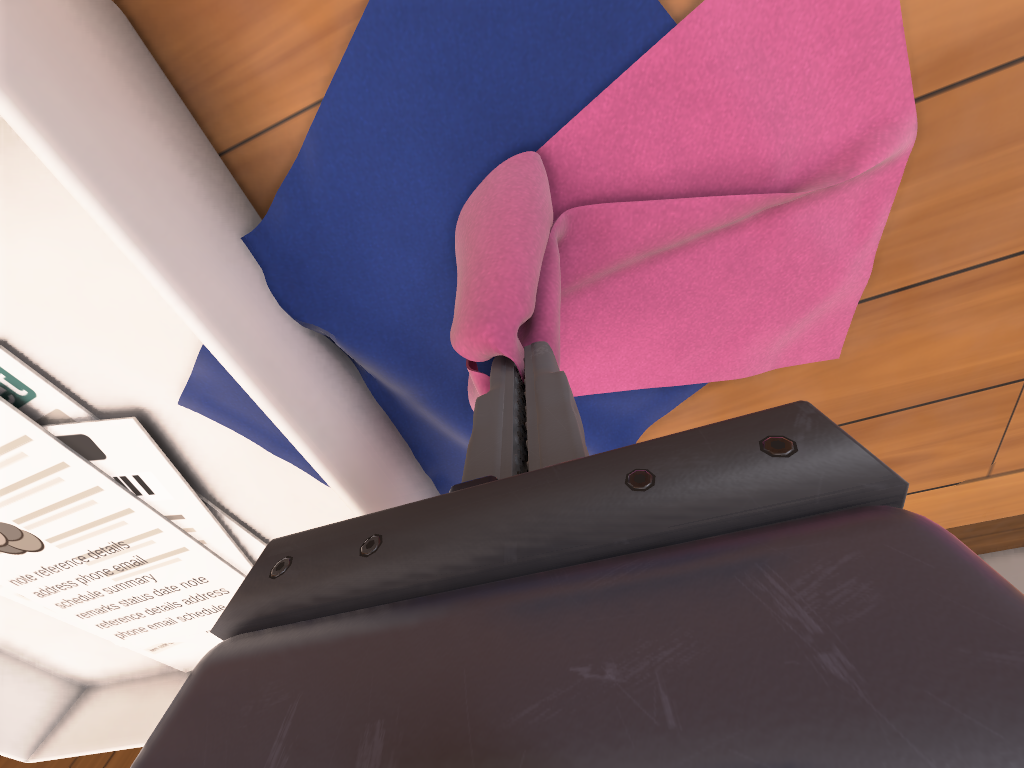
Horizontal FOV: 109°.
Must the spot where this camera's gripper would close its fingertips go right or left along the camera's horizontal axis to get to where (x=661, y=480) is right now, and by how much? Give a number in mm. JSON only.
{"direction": "right", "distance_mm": 17}

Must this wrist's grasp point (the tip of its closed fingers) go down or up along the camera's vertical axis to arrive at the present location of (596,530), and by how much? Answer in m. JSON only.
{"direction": "down", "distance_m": 0.029}

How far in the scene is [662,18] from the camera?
17.2 cm

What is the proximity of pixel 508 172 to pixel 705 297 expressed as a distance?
5.90 inches

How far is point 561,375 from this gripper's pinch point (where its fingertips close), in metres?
0.038

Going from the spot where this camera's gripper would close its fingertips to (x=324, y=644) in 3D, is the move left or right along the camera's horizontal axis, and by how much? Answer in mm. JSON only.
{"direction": "left", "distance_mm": 34}

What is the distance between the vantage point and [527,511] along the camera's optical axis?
2.44 inches

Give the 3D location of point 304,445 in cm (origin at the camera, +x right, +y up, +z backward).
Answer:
(-11.5, -3.4, -20.1)

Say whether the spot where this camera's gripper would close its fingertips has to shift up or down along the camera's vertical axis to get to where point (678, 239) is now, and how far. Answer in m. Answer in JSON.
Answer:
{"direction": "up", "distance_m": 0.076}

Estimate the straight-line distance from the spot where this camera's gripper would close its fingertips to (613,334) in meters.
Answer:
0.121

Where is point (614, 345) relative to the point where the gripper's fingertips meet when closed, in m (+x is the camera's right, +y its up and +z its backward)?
(0.066, 0.020, -0.103)

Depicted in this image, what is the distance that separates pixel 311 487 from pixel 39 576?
34.1 cm

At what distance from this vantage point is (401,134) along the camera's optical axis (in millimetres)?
197

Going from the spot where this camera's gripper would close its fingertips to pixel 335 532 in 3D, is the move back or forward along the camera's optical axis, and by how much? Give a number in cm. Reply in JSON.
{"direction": "back", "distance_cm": 8.1}

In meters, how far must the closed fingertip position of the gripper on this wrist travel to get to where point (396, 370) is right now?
0.135

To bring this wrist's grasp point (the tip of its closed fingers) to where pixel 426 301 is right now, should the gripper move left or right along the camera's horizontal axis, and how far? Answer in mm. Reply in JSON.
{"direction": "left", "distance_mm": 64}

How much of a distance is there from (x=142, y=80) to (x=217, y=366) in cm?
16.4

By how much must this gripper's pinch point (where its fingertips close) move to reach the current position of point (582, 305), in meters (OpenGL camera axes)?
(0.041, 0.045, -0.088)

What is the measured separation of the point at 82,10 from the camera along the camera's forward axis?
0.156 meters

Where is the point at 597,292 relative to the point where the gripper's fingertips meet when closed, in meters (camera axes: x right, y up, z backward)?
(0.050, 0.053, -0.083)
